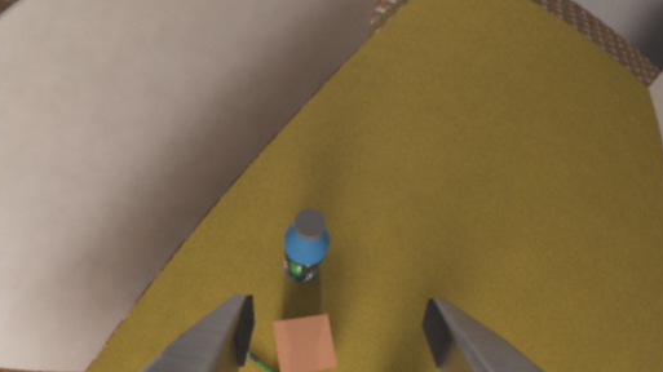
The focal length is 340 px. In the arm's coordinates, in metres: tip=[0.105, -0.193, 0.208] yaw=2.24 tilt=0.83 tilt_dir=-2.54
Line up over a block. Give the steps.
Block: at (304, 345)
Spot straight below the gripper: (305, 340)
Gap right in the picture ≈ -0.001 m
Gap up in the picture ≈ -0.007 m
Picture right, in the arm's axes = (cos(yaw), sin(yaw)) = (cos(2.24), sin(2.24)) = (-0.620, 0.784)
Picture up, in the arm's axes = (-sin(yaw), cos(yaw)) = (-0.784, -0.620)
Move = gap right · picture right + gap up · picture up = -0.001 · (-0.620, 0.784) + (-0.007) · (-0.784, -0.620) = (0.006, 0.004) m
Goal = tip + move = (0.105, -0.193) + (0.006, 0.004) = (0.111, -0.189) m
Distance to move = √(0.006² + 0.004²) = 0.007 m
Lined up to begin with (within 0.02 m)? 0.007 < 0.02, so yes
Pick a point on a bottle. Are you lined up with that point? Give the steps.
Bottle: at (305, 246)
Spot straight below the gripper: (305, 340)
Gap right in the picture ≈ -0.007 m
Gap up in the picture ≈ 0.092 m
Picture right, in the arm's axes = (cos(yaw), sin(yaw)) = (cos(2.24), sin(2.24)) = (-0.620, 0.784)
Picture up, in the arm's axes = (-sin(yaw), cos(yaw)) = (-0.784, -0.620)
Move = gap right · picture right + gap up · picture up = -0.007 · (-0.620, 0.784) + 0.092 · (-0.784, -0.620) = (-0.068, -0.063) m
Goal = tip + move = (0.105, -0.193) + (-0.068, -0.063) = (0.037, -0.256) m
Distance to move = √((-0.068)² + (-0.063)²) = 0.093 m
Lined up (within 0.02 m)? 0.093 ≥ 0.02, so no
